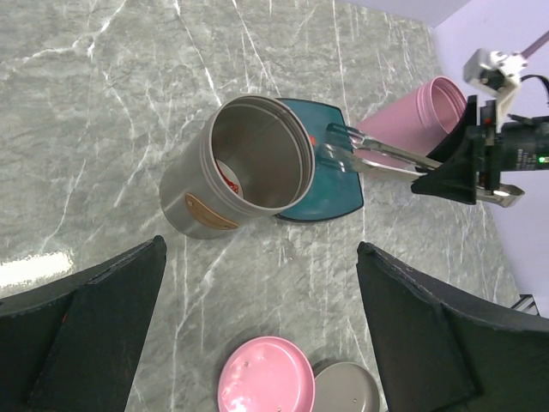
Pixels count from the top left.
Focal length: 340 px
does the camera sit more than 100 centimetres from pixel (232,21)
No.
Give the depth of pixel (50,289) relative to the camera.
8.9 centimetres.
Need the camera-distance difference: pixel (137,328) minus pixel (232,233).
-30.3 centimetres.
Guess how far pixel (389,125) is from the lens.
51.2 centimetres.
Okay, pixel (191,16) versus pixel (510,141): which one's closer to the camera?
Pixel (510,141).
